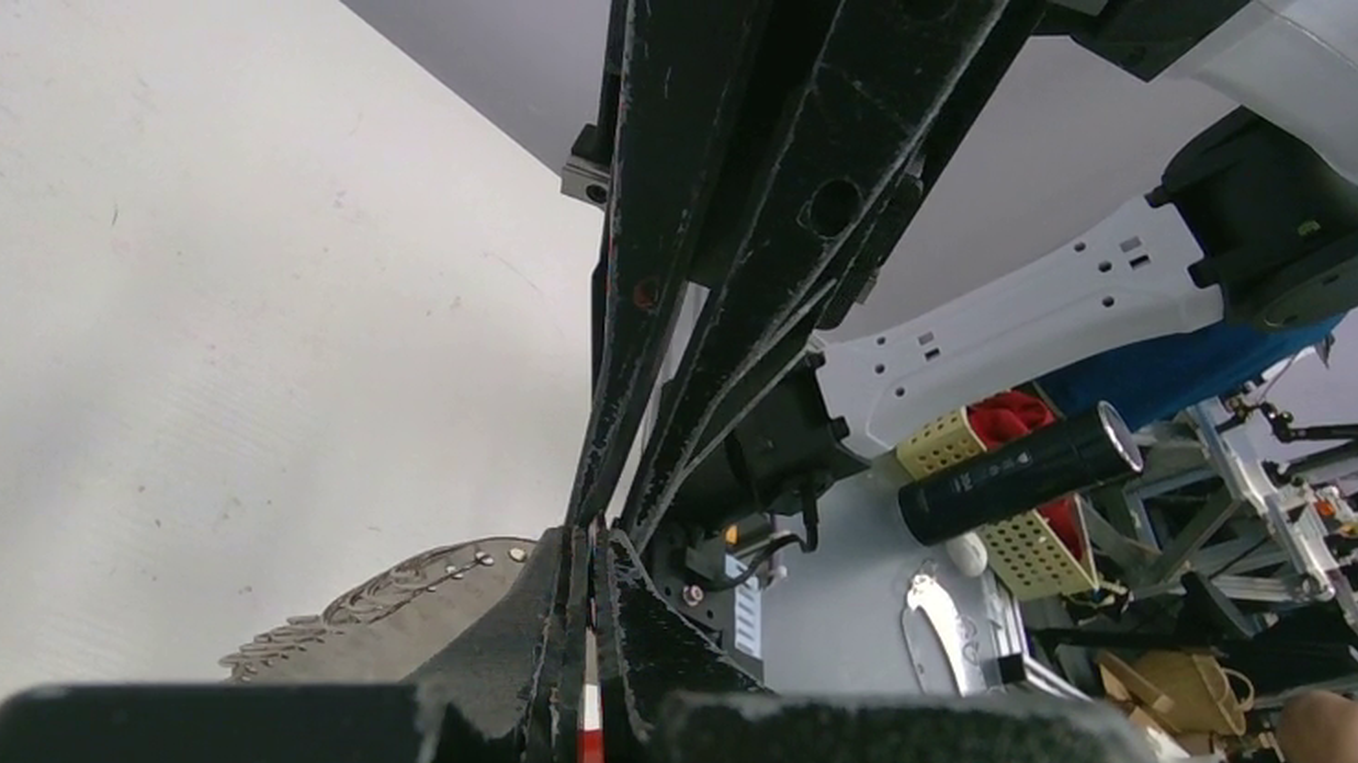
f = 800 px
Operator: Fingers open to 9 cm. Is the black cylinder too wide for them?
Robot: No
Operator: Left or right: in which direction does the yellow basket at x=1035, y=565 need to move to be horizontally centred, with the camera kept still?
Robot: Left
